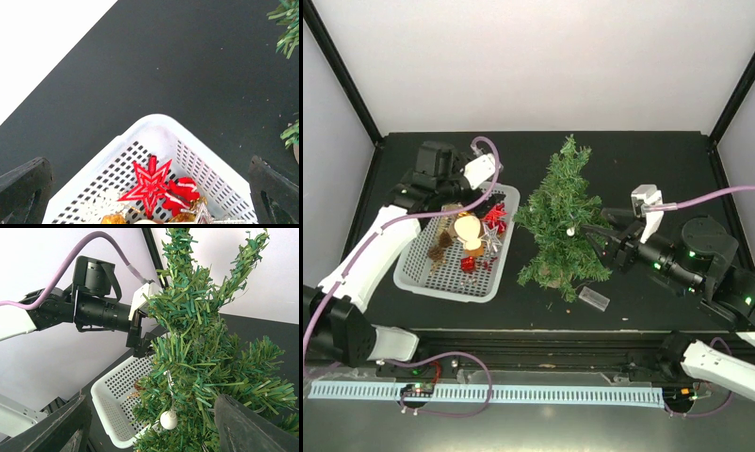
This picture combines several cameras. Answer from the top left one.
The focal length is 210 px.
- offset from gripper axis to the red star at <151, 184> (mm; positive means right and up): [-2, -168]
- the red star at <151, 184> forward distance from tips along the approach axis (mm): 142
